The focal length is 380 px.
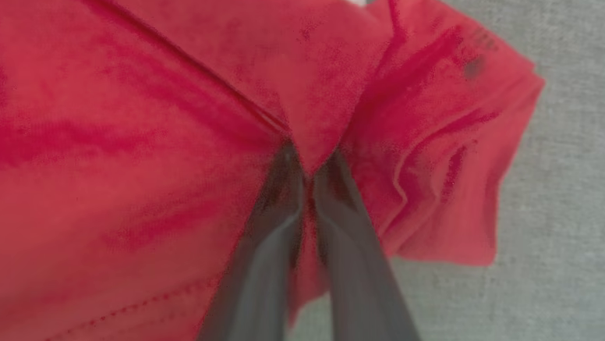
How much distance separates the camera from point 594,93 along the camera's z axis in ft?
0.344

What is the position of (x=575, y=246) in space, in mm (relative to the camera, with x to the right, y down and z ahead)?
(85, 24, 115)

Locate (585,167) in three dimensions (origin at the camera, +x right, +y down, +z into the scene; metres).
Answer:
(0.086, 0.000, 0.110)

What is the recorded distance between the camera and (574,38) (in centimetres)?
10.1

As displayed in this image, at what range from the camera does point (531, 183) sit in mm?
110

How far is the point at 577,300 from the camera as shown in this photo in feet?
0.393

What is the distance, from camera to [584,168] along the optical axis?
0.110m

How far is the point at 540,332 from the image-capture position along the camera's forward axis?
122mm

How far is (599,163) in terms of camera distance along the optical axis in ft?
0.360

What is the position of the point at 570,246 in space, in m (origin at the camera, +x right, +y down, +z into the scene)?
(0.083, 0.024, 0.115)

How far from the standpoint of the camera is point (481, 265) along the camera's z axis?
11.1 cm

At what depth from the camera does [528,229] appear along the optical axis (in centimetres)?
11.3

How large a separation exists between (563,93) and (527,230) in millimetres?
42
